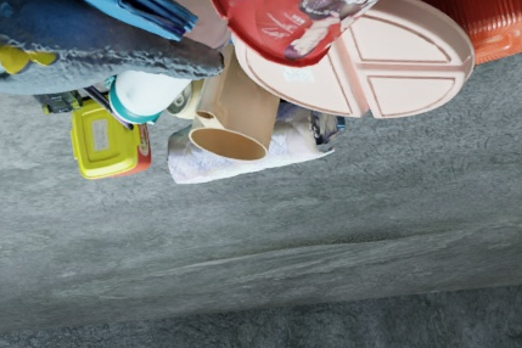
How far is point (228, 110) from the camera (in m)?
1.105
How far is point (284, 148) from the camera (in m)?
1.299
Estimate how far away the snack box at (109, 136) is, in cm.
129.3
